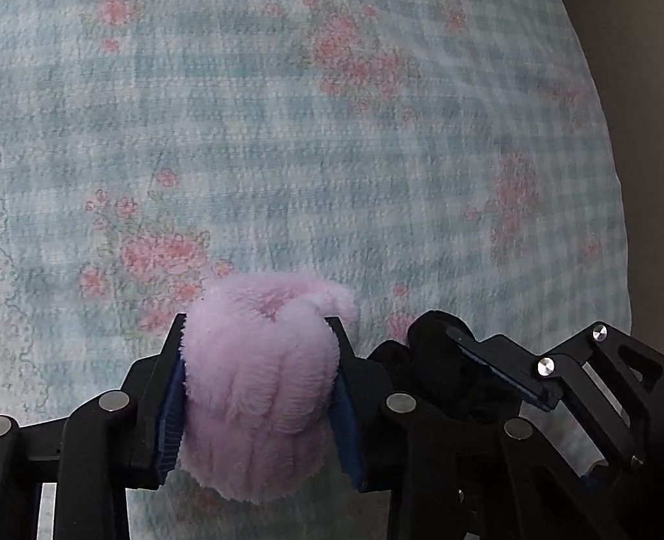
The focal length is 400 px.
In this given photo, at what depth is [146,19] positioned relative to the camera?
11.2cm

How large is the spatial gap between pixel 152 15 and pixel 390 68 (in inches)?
3.95

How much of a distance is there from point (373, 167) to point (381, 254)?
1.37 inches

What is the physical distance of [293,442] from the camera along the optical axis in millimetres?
99

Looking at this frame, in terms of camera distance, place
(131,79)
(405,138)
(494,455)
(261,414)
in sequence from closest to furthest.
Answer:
(494,455), (261,414), (131,79), (405,138)

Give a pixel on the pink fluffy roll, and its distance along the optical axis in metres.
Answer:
(258, 401), 0.092 metres

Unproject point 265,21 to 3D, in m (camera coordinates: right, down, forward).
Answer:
(-0.022, -0.095, 0.130)

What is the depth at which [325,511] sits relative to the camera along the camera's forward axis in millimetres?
165

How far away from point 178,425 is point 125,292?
0.186 feet

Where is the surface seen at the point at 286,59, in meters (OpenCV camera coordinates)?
(-0.015, -0.080, 0.137)

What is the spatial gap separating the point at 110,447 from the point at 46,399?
7.9 centimetres

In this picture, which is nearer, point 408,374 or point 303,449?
point 303,449

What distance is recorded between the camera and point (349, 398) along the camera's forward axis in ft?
0.292

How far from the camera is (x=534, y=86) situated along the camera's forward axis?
0.199 meters

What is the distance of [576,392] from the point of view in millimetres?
121

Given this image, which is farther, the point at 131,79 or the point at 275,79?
the point at 275,79

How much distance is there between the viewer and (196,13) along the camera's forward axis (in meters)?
0.119

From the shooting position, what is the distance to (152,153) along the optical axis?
0.398 feet
